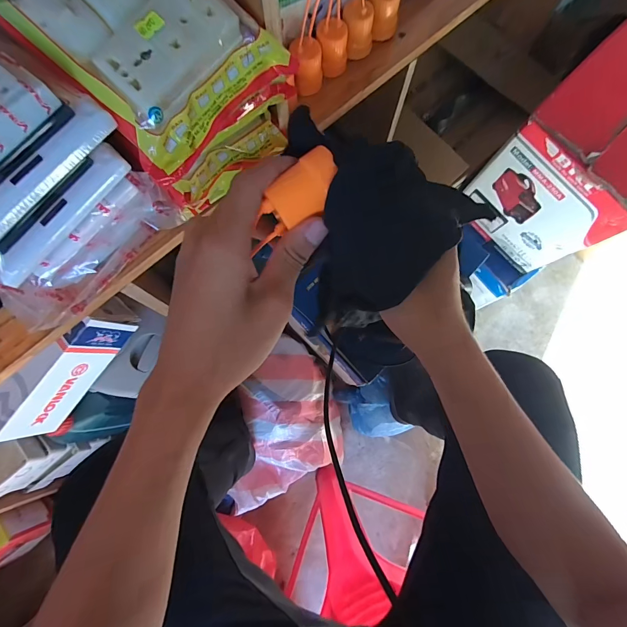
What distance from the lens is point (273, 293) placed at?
197mm

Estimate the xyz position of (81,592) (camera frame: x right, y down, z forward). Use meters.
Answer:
(-0.137, 0.165, 0.202)

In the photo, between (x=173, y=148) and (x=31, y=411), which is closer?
(x=173, y=148)

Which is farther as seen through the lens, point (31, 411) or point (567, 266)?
point (567, 266)

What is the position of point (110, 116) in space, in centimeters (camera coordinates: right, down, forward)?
(-15.4, -15.0, 25.8)

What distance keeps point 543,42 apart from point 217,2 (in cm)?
90.6

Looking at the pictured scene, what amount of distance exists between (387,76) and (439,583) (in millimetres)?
646

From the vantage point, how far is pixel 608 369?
1084 millimetres

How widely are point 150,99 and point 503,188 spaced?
24.84 inches

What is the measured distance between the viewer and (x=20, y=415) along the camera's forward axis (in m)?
0.501

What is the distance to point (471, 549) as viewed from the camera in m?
0.419

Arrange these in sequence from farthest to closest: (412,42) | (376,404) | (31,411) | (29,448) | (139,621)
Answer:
(376,404) → (29,448) → (31,411) → (412,42) → (139,621)

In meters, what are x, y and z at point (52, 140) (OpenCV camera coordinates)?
(-0.184, -0.122, 0.240)

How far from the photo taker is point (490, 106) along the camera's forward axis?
0.802m

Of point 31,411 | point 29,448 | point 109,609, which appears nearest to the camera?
point 109,609

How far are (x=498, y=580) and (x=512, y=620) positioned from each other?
0.118ft

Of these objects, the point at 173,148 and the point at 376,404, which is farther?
the point at 376,404

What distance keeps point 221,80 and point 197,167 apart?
8.6 cm

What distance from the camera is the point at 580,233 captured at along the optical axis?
585mm

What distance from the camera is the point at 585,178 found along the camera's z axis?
1.698 feet

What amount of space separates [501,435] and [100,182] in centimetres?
37.8

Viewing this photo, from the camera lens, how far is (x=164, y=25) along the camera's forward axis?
24.3 cm

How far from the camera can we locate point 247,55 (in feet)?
0.885
